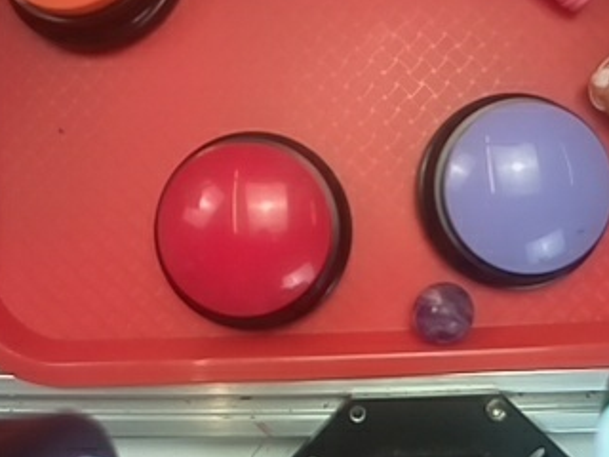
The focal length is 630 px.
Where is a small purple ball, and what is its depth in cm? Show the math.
Position in the image: (444, 313)
Opposite edges: (443, 282), (443, 343)
Size in the image = 343 - 282 = 61 px
Actual size ~ 2.7 cm
Distance = focal length * actual size / size in the image = 630 * 2.7 / 61 = 27.9 cm
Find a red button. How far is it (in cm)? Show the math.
Position in the image: (250, 229)
Opposite edges: (155, 231), (349, 231)
Size in the image = 349 - 155 = 194 px
Actual size ~ 8.2 cm
Distance = focal length * actual size / size in the image = 630 * 8.2 / 194 = 26.6 cm
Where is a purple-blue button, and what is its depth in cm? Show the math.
Position in the image: (522, 189)
Opposite edges: (450, 258), (586, 122)
Size in the image = sqrt((586 - 450)**2 + (258 - 122)**2) = 192 px
Actual size ~ 8.2 cm
Distance = focal length * actual size / size in the image = 630 * 8.2 / 192 = 26.9 cm
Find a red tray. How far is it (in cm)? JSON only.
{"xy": [343, 46], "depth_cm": 29.7}
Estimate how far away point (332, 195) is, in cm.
27.2
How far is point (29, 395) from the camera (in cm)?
28.9
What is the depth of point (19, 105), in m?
0.29
